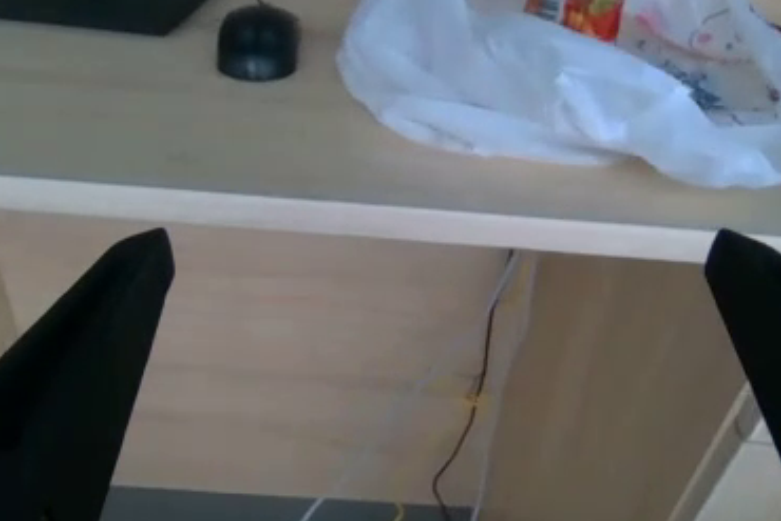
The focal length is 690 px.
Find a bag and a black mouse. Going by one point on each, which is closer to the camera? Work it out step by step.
Bag: at (471, 74), depth ≈ 35.7 cm
Black mouse: at (260, 30), depth ≈ 42.7 cm
Compare the depths: 35.7 < 42.7
Closer to the camera: bag
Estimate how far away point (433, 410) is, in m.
1.076
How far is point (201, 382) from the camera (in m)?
1.060
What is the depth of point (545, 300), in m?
0.812
